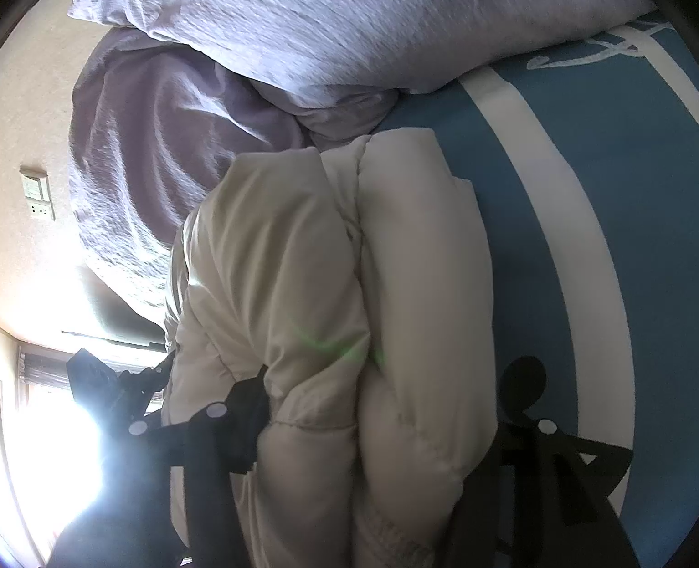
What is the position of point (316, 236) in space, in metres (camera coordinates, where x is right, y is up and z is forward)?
(-0.009, 0.013, 0.079)

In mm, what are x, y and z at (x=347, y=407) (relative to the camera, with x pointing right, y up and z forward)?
(0, -34, 71)

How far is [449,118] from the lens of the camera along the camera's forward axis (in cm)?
16.2

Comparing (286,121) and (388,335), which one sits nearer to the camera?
(388,335)

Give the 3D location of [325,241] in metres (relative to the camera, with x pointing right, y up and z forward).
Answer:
(-0.007, 0.012, 0.080)

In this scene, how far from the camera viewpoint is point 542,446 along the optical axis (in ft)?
0.188

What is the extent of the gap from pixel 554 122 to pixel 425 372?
0.493ft

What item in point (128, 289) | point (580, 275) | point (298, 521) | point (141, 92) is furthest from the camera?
point (128, 289)

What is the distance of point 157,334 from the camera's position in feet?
3.402

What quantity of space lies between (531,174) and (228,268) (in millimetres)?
147

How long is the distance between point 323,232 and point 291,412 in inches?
2.02

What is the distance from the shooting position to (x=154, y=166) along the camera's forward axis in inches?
8.29

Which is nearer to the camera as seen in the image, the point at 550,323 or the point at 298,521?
the point at 298,521

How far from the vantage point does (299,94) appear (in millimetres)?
180

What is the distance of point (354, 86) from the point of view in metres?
0.172

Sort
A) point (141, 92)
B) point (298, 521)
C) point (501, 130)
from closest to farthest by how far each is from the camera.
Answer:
1. point (298, 521)
2. point (501, 130)
3. point (141, 92)

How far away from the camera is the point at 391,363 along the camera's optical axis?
0.071 m

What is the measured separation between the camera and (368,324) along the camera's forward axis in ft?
0.263

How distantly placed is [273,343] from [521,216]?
0.426 feet

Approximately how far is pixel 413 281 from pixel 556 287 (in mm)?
85

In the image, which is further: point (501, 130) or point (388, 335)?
point (501, 130)

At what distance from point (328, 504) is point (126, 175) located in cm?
32.6

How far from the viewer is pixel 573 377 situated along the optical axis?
90mm
